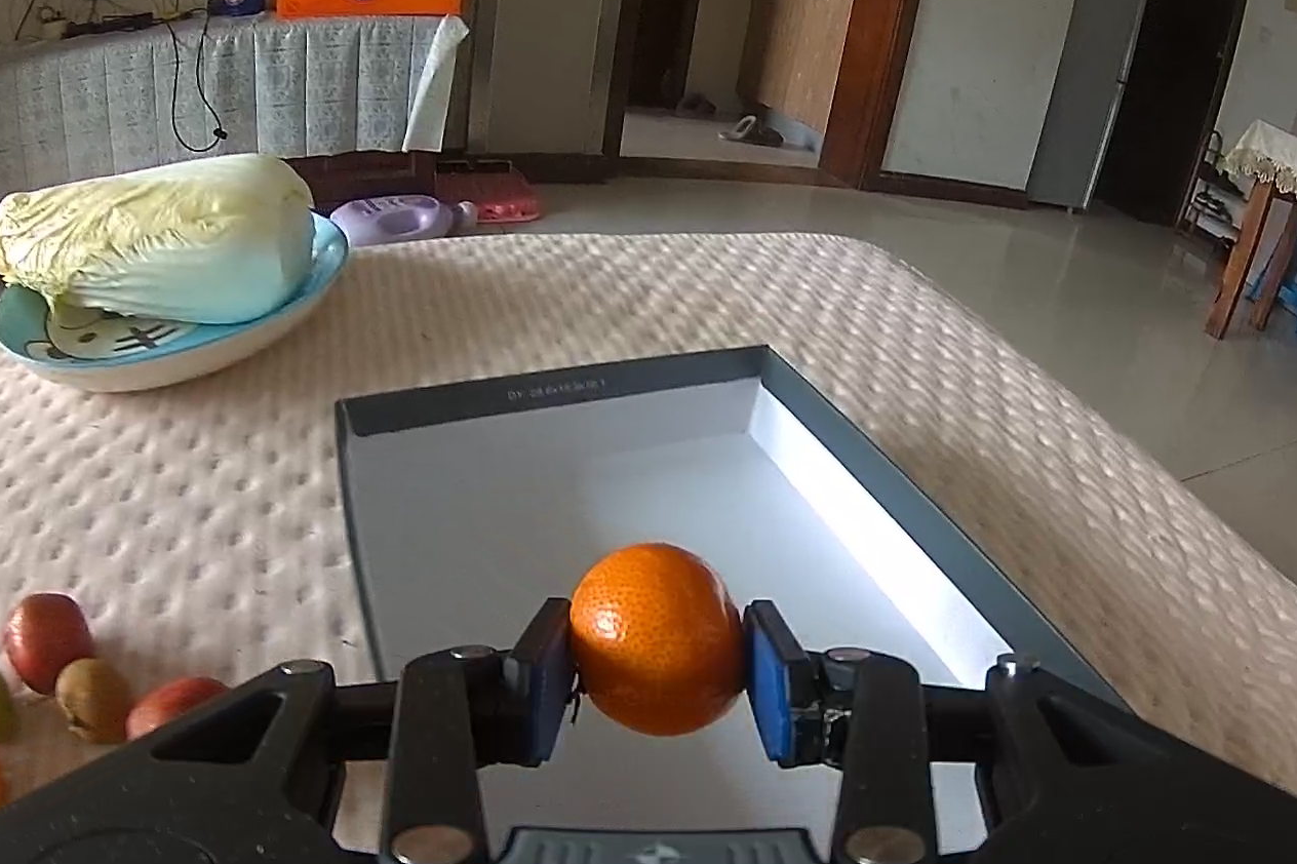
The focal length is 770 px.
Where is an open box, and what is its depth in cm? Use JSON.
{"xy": [561, 402], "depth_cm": 28.1}
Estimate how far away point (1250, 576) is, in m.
0.292
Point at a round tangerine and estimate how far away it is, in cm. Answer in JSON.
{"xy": [657, 638], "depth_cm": 12.7}
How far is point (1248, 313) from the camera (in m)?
2.324
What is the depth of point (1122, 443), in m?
0.378
